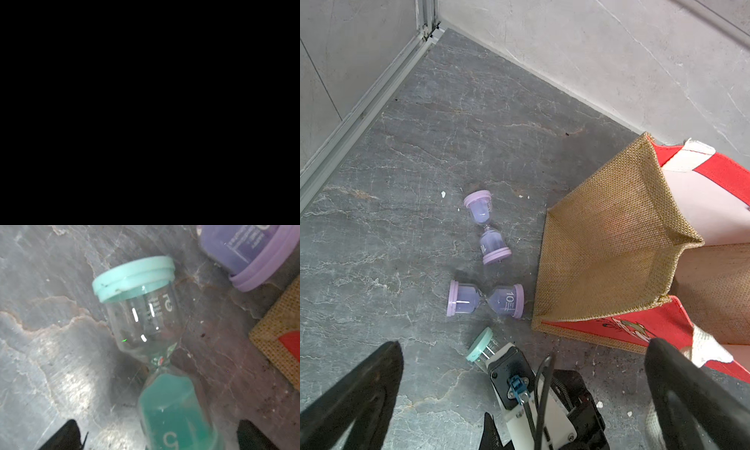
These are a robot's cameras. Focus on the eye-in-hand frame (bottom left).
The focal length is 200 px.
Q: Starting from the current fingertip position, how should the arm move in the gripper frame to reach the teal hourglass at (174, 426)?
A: 0.5 centimeters right, then 0.1 centimeters up, then 0.0 centimeters forward.
